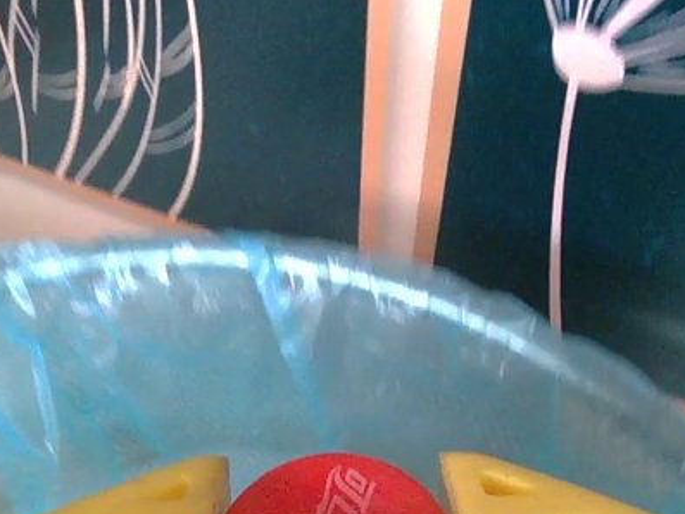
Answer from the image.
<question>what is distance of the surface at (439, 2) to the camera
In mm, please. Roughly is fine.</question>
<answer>266 mm</answer>
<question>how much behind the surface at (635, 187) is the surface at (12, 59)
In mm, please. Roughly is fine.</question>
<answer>126 mm</answer>
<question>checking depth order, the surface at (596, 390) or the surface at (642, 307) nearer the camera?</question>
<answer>the surface at (596, 390)</answer>
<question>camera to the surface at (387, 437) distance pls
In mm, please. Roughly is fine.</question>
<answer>169 mm</answer>
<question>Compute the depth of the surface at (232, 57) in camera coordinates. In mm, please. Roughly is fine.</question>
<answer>330 mm</answer>
